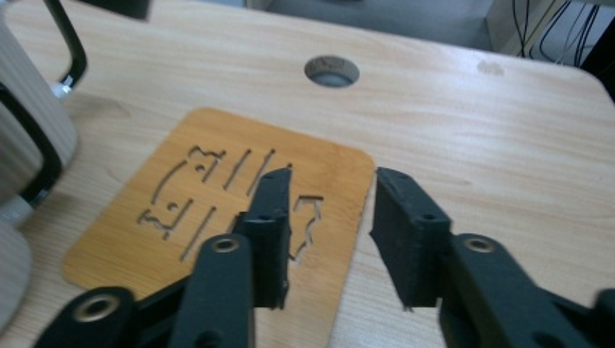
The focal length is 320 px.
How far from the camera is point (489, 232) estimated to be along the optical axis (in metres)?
0.19

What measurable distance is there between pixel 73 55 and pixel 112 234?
0.13m

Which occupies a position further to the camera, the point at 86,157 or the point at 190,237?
the point at 86,157

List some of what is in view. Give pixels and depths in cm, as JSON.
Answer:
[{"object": "coaster", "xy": [218, 196], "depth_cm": 19.4}]

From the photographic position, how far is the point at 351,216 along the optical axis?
0.619 feet

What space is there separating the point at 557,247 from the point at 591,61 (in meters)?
1.13

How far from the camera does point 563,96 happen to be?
280 mm

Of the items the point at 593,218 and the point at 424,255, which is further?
the point at 593,218

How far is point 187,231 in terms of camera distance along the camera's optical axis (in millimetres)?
178

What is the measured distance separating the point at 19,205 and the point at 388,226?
17.9cm

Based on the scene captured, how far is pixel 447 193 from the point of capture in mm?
205

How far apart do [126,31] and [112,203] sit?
204 mm

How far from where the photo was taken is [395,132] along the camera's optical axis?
23.8 cm

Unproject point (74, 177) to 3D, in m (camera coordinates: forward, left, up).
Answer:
(0.196, 0.145, -0.002)

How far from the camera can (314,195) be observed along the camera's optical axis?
0.649 feet

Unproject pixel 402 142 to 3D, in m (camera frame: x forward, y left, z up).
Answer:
(0.232, -0.071, 0.023)

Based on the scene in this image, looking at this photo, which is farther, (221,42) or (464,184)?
(221,42)

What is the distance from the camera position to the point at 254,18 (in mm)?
332
